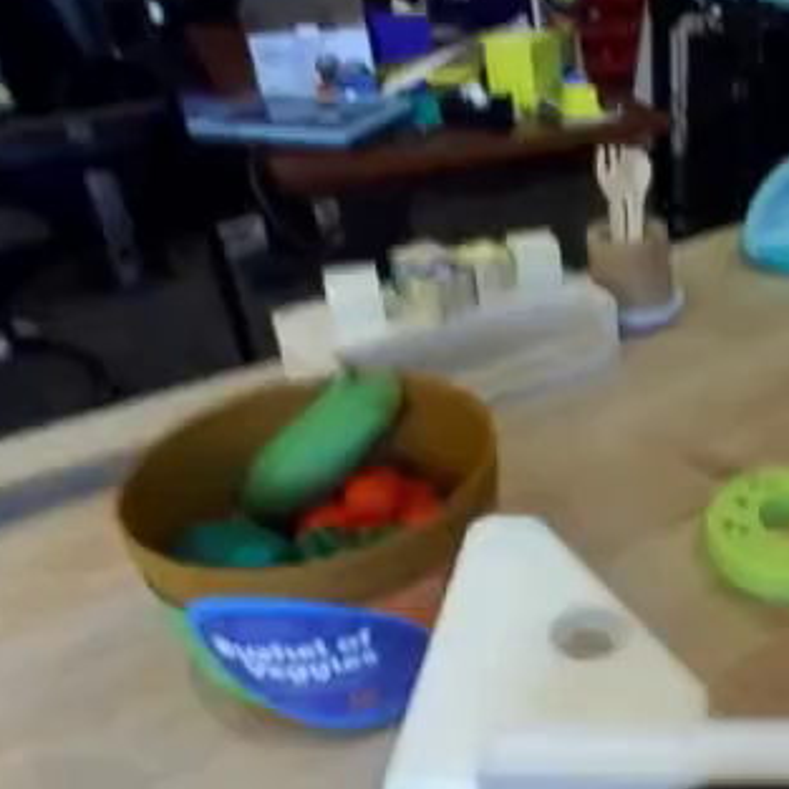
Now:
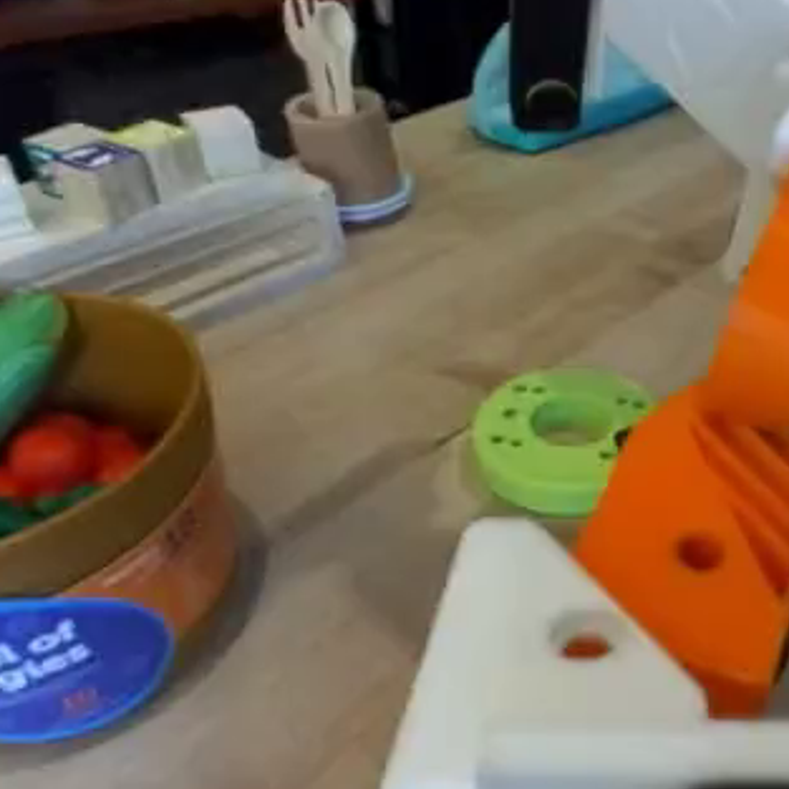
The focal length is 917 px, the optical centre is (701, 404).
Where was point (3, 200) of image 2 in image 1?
[368, 298]
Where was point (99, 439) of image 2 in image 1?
[408, 490]
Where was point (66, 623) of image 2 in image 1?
[365, 630]
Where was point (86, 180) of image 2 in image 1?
[429, 286]
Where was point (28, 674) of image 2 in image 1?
[332, 668]
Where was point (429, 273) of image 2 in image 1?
[687, 376]
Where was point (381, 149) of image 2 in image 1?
[660, 269]
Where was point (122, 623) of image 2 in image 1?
[405, 637]
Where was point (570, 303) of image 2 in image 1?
out of view
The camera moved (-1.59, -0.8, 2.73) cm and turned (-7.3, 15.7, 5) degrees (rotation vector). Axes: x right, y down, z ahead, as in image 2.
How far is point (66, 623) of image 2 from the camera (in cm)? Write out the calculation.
In image 1: (365, 630)
Lens distortion: small
Corrected for the turn = (365, 630) rotated by (7.3, -15.7, -5) degrees = (74, 577)
Parallax in y = 577 - 623 = -46 px
Pixels from centre = 577 - 404 = 173 px
Depth = (focal length × move down - pixels from centre × move ahead) / parallax = (917 × (-0.8) - 173 × 2.73) / (-46) = (-733.6 - 472.29) / (-46) = -1205.89 / (-46) = 26.2 cm
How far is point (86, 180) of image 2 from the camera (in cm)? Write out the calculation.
In image 1: (429, 286)
Lens distortion: small
Corrected for the turn = (429, 286) rotated by (7.3, -15.7, -5) degrees = (94, 180)
Parallax in x = 94 - 86 = 8 px, too small to triangulate
Depth ≈ 45.1 cm
